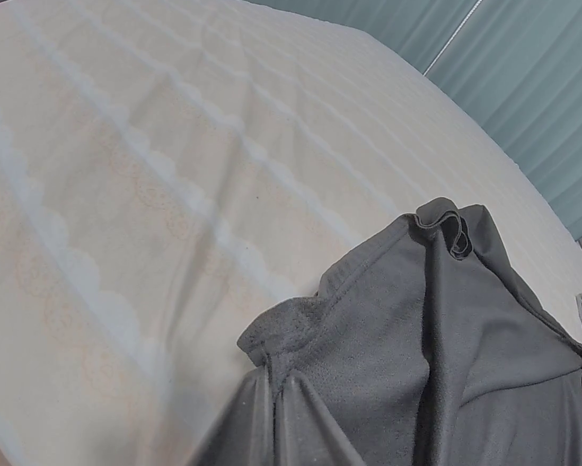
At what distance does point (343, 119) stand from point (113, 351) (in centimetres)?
31.6

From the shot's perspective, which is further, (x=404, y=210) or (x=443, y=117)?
(x=443, y=117)

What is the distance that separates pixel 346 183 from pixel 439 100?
81.2cm

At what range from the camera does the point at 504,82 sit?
106.0cm

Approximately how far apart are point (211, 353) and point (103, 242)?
0.251ft

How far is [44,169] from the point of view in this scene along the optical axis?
12.0cm

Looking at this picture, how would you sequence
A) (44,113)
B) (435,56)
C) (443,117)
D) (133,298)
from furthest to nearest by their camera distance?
1. (435,56)
2. (443,117)
3. (44,113)
4. (133,298)

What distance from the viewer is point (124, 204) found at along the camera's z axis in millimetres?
135

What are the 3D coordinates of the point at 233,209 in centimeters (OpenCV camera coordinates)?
(-3.6, -1.5, 16.7)

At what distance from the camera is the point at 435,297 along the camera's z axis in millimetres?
182

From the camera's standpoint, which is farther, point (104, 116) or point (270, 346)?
point (104, 116)

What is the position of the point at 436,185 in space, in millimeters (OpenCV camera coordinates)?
(190, -61, 333)

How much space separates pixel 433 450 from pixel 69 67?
37.3cm

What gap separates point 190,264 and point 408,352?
136mm

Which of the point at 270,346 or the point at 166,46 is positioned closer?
the point at 270,346

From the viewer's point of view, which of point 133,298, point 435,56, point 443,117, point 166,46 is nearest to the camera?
point 133,298

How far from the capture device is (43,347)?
0.083 meters

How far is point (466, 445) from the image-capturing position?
13.4 centimetres

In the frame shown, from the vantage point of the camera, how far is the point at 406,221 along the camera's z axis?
23.0 centimetres

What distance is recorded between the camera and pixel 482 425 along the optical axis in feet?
0.484

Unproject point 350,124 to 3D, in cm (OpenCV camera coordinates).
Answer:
(7.2, -13.0, 31.3)

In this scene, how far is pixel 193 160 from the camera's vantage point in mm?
174

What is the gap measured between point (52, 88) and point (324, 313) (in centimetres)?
24.9
